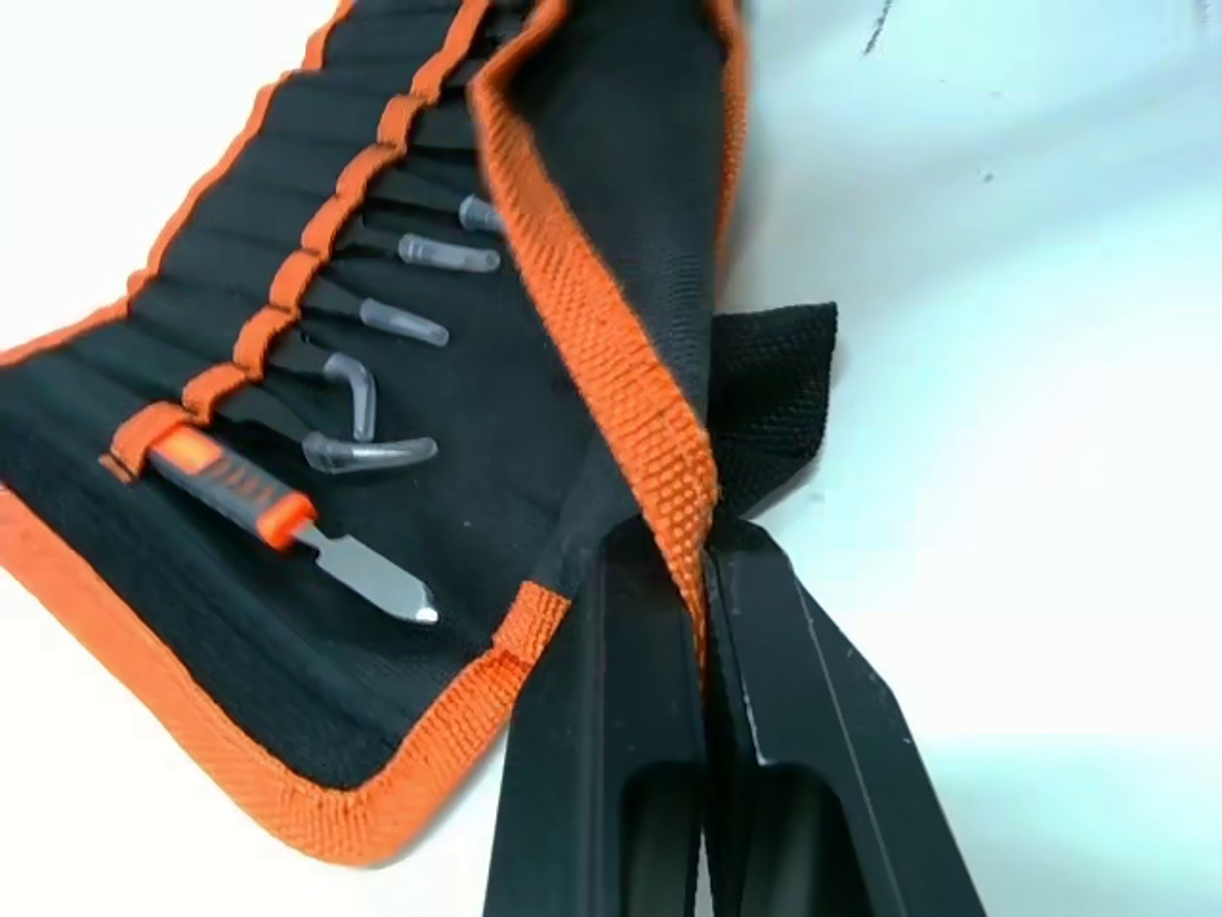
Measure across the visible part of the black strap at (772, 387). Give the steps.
Actual span ≈ 2.7 cm
Opposite edges: (767, 493), (776, 310)
Span in the image = √((776 − 767)² + (493 − 310)²) = 183 px
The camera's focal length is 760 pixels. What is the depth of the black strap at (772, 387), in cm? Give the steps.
Depth = focal length × actual span / span in the image = 760 × 2.7 / 183 = 11.2 cm
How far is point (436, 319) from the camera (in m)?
0.148
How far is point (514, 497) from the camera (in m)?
0.123
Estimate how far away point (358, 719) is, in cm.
10.5
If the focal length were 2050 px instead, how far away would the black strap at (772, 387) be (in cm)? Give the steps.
Depth = focal length × actual span / span in the image = 2050 × 2.7 / 183 = 30.2 cm
